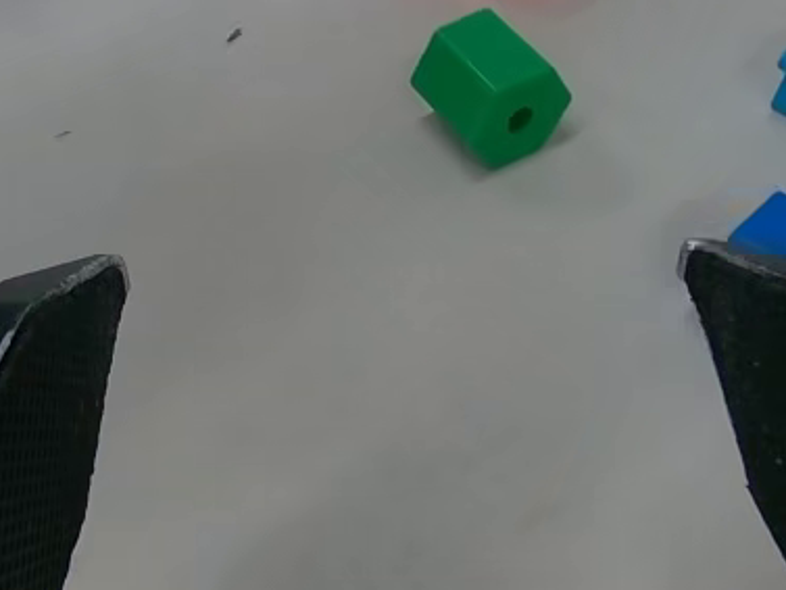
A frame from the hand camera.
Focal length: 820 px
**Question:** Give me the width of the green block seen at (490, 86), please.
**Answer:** Probably around 2.8 centimeters.

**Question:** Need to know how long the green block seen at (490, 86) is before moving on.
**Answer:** About 4.0 centimeters, I think.

